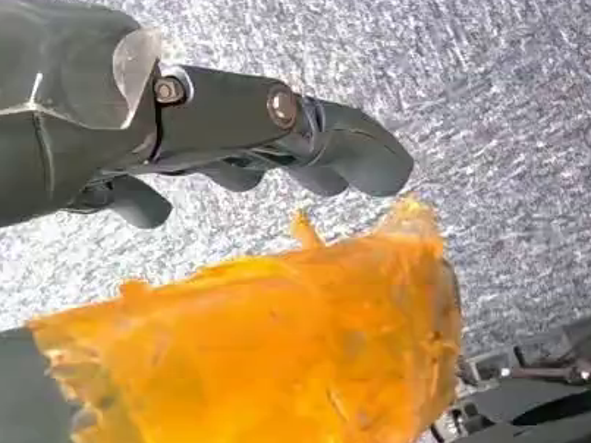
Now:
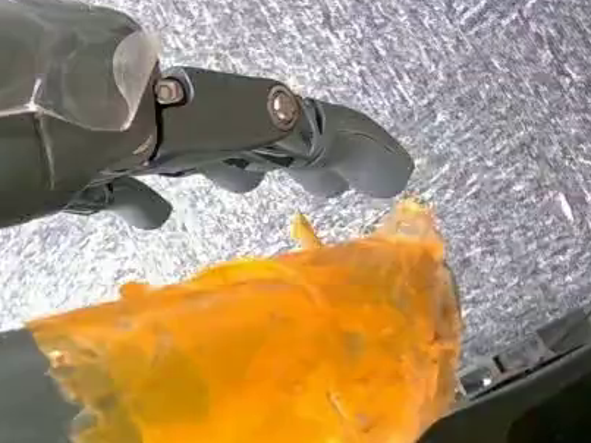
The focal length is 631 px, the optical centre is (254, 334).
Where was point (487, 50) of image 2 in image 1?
[557, 21]
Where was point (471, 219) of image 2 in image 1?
[512, 201]
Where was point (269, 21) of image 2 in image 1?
out of view
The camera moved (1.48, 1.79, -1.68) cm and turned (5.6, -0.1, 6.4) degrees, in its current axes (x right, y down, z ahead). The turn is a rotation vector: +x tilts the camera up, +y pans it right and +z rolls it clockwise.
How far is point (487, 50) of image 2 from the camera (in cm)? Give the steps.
Match in image 1: (557, 21)
Lens distortion: small
Without the rotation = (557, 21) rotated by (-5.6, 0.1, -6.4) degrees = (513, 64)
Shift in x = 513 − 487 = 26 px
Pixels from centre = 513 − 254 = 259 px
Depth = (focal length × move right − pixels from centre × move ahead) ÷ shift = (631 × 1.48 − 259 × (-1.68)) ÷ 26 = (933.88 − (-435.12)) ÷ 26 = 1369 ÷ 26 = 52.7 cm
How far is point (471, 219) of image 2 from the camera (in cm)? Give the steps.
Match in image 1: (512, 201)
Lens distortion: small
Without the rotation = (512, 201) rotated by (-5.6, 0.1, -6.4) degrees = (496, 237)
Shift in x = 496 − 471 = 25 px
Pixels from centre = 496 − 254 = 242 px
Depth = (focal length × move right − pixels from centre × move ahead) ÷ shift = (631 × 1.48 − 242 × (-1.68)) ÷ 25 = (933.88 − (-406.56)) ÷ 25 = 1340.44 ÷ 25 = 53.6 cm
